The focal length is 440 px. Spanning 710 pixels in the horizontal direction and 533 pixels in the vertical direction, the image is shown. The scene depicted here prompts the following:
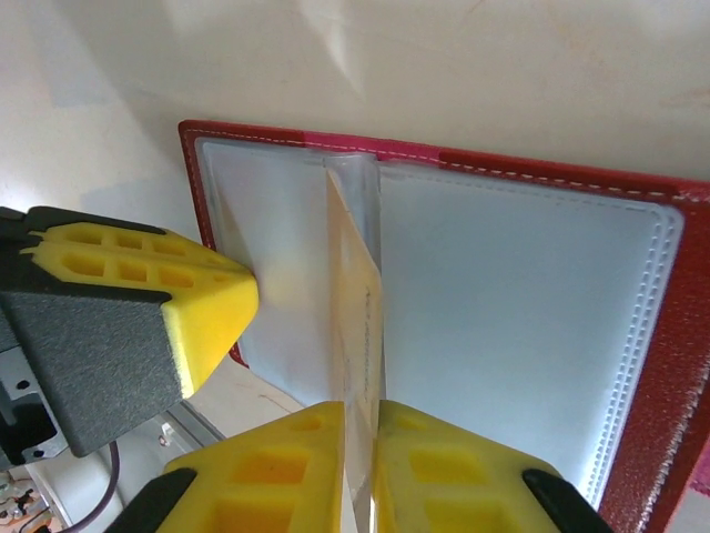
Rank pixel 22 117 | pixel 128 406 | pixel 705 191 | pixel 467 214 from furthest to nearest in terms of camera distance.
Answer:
pixel 22 117
pixel 128 406
pixel 467 214
pixel 705 191

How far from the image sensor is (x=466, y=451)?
0.070 metres

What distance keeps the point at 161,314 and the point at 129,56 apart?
111 mm

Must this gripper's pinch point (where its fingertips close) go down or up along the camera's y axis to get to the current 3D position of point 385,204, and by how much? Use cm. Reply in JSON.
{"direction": "up", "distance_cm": 4.8}

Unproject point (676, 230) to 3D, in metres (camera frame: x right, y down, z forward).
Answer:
(0.053, -0.006, 0.070)

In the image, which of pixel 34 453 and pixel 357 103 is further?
pixel 34 453

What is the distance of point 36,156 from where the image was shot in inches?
11.37

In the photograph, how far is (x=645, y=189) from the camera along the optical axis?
7.2cm

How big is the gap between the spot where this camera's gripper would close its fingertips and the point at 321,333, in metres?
0.045

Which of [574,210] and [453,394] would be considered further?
[453,394]

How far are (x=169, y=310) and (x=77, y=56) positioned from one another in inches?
5.93

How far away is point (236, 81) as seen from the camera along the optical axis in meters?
0.130

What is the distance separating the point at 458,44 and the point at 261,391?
167 millimetres

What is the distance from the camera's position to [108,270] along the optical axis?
0.390 ft

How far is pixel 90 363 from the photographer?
4.42 inches

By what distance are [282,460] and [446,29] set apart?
0.085 meters

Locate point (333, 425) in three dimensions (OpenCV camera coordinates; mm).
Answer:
(-3, 28, 78)

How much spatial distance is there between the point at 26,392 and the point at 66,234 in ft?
0.147

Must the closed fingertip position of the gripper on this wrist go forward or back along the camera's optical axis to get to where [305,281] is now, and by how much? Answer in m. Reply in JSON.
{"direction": "forward", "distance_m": 0.038}

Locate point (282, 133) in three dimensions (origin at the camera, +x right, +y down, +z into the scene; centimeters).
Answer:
(-2.0, -3.7, 12.2)

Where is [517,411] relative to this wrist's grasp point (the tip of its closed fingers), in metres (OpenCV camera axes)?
(0.037, 0.000, 0.007)

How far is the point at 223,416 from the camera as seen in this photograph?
0.245 m

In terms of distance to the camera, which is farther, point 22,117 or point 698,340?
point 22,117

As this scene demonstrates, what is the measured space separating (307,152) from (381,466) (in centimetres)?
7.9

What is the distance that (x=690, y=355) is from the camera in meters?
0.074

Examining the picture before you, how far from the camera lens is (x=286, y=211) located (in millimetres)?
125

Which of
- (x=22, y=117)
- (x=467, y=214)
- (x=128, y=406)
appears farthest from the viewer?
(x=22, y=117)
